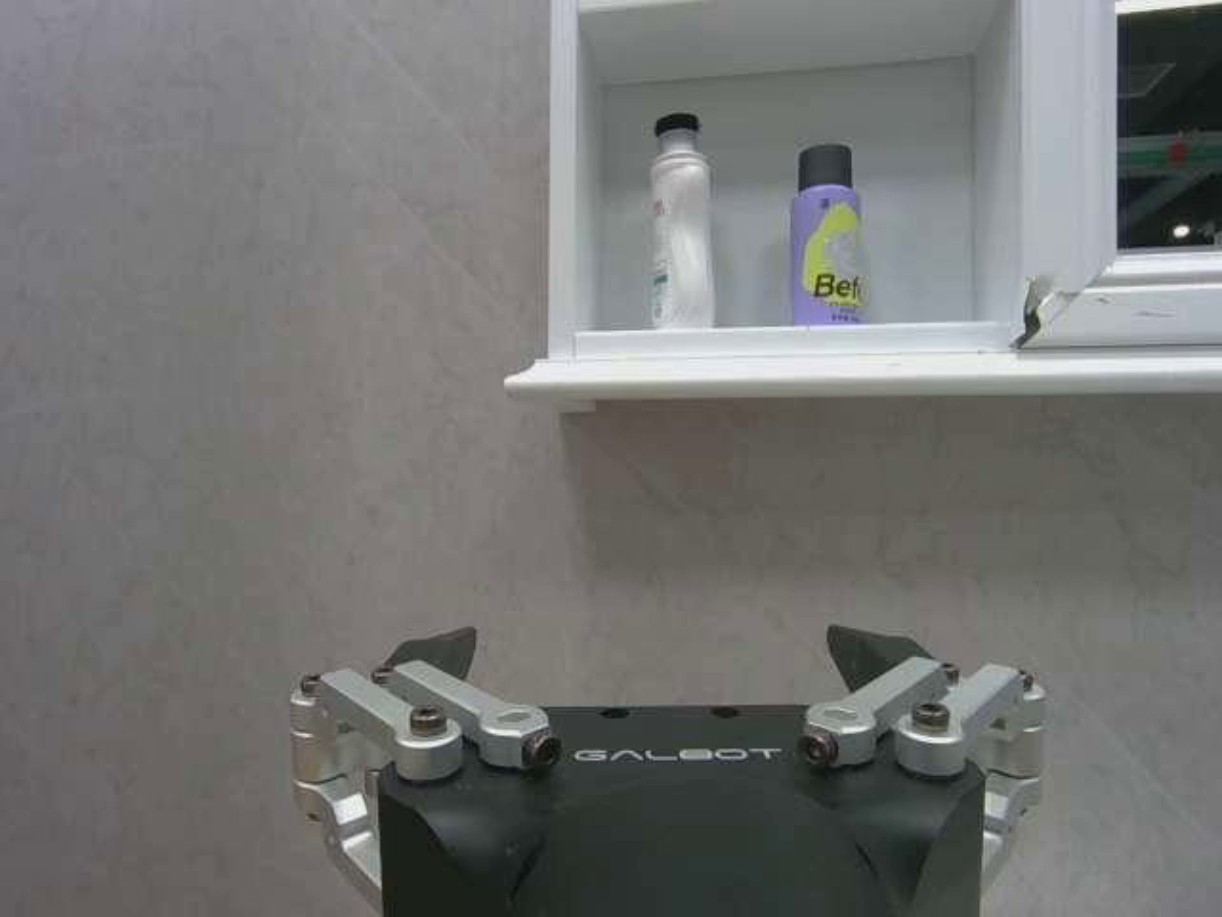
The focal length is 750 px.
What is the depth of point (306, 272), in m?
0.617
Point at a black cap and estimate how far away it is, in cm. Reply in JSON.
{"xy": [825, 163], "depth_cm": 47.1}
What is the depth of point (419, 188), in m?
0.599
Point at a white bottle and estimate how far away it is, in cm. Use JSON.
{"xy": [684, 304], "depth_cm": 48.3}
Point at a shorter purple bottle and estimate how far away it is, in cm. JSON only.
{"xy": [825, 218], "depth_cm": 46.7}
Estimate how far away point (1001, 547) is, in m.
0.515
